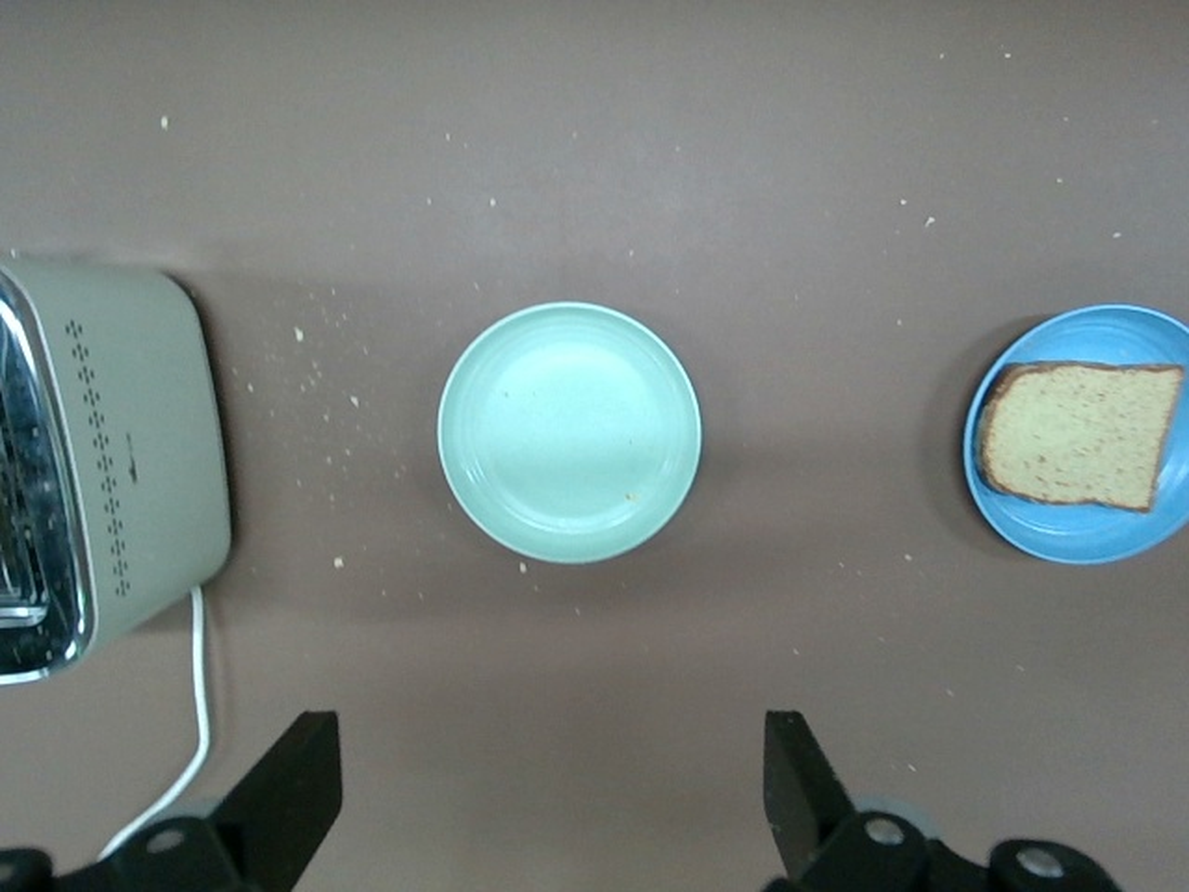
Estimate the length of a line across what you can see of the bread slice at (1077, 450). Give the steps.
Real size ≈ 10.6 cm
Endpoints: (1073, 502), (1085, 363)
Apparent size = √((1085 − 1073)² + (502 − 363)²) = 140 px
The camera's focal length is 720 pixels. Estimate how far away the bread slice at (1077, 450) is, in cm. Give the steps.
Depth = focal length × real size / apparent size = 720 × 10.6 / 140 = 54.5 cm
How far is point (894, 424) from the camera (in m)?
0.564
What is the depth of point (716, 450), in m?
0.568
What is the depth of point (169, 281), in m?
0.522
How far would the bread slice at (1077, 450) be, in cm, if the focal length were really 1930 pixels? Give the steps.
Depth = focal length × real size / apparent size = 1930 × 10.6 / 140 = 146.1 cm
